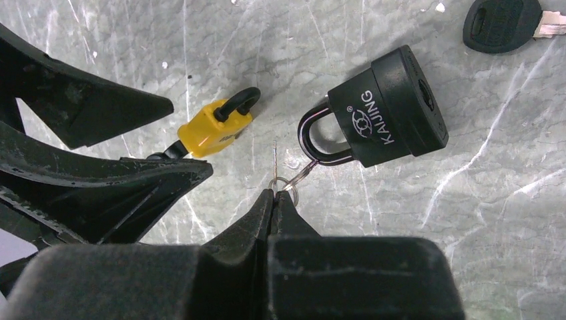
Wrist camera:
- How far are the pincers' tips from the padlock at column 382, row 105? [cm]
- 7.3 centimetres
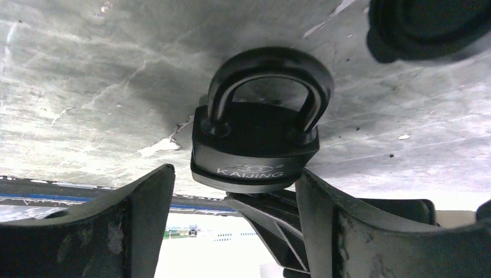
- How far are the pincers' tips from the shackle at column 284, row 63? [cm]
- 8.6 centimetres
